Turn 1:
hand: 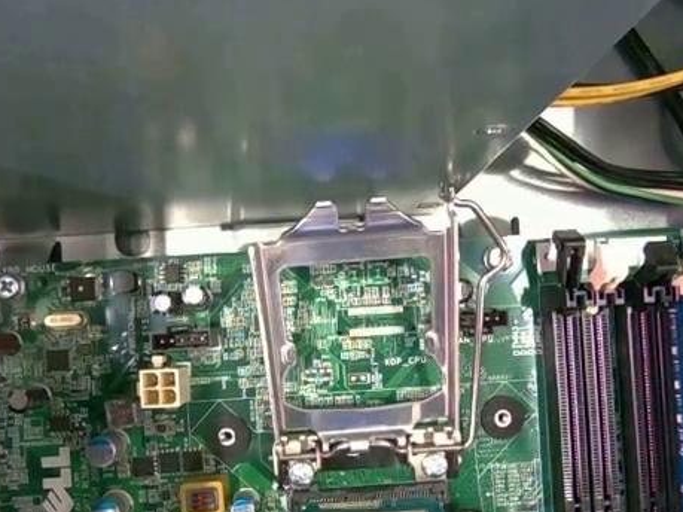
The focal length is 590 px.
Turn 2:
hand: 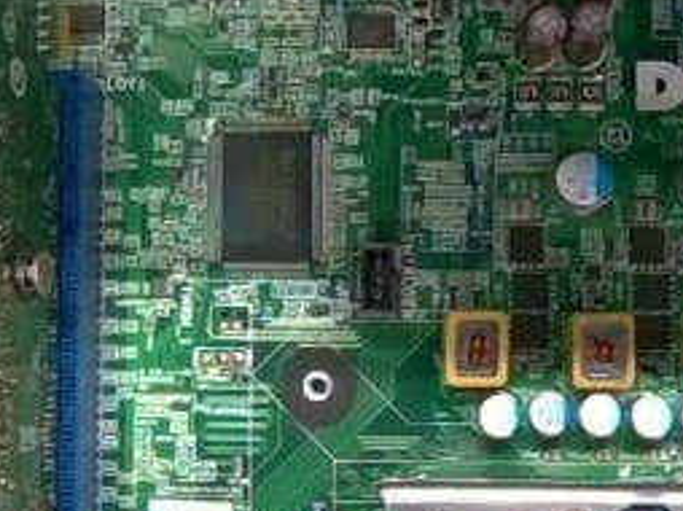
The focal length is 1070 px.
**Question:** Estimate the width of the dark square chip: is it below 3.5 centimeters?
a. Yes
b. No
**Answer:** a.

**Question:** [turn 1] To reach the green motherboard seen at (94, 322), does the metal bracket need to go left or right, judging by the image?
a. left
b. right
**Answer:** a.

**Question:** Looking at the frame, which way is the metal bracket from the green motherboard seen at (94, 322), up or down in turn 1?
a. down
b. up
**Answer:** b.

